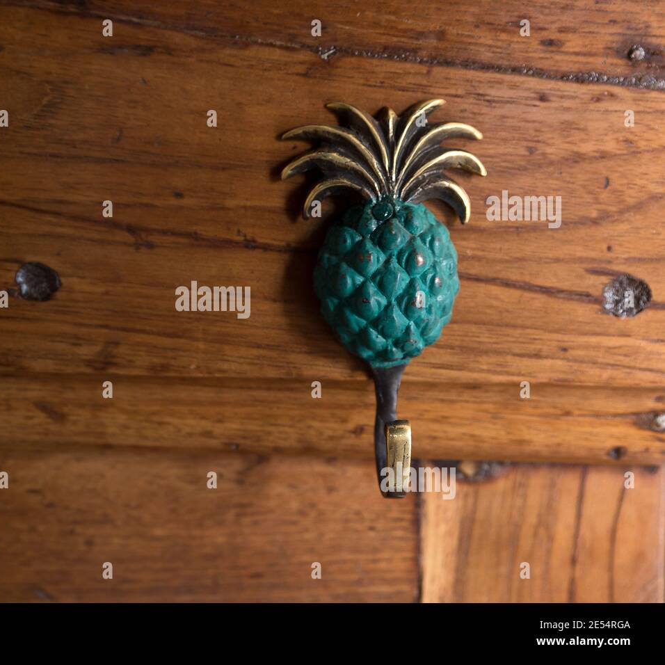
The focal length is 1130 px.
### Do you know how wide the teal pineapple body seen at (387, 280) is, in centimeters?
5.0 centimeters.

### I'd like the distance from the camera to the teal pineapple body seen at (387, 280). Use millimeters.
382 millimeters.

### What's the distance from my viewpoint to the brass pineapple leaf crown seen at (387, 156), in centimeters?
39.8 centimeters.

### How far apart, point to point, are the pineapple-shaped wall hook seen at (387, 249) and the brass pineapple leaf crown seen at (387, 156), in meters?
0.036 meters.

